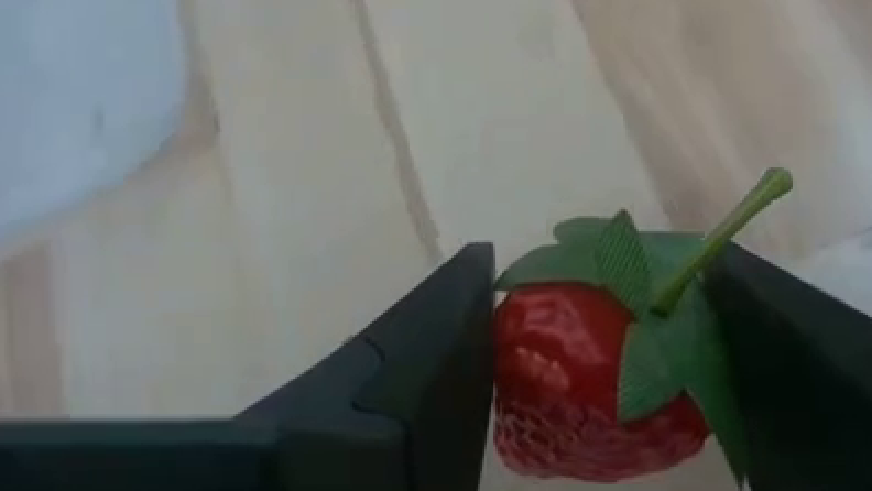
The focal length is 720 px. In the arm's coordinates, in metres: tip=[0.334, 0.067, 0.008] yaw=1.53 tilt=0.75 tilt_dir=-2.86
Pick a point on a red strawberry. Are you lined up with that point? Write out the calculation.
Red strawberry: pixel (593, 379)
Going straight down, the gripper lands at: (602, 266)
Error right in the image ≈ 0.002 m
Error up in the image ≈ -0.017 m
Image right, in the arm's axes = (cos(yaw), sin(yaw)) = (cos(1.53), sin(1.53)) = (0.041, 0.999)
Image up, in the arm's axes = (-sin(yaw), cos(yaw)) = (-0.999, 0.041)
Move = error right × image right + error up × image up = 0.002 × (0.041, 0.999) + (-0.017) × (-0.999, 0.041) = (0.017, 0.001) m
New position = tip + move = (0.334, 0.067) + (0.017, 0.001) = (0.351, 0.068) m
Length of the move = √(0.017² + 0.001²) = 0.017 m
Lined up (within 0.02 m)? 0.017 < 0.02, so yes
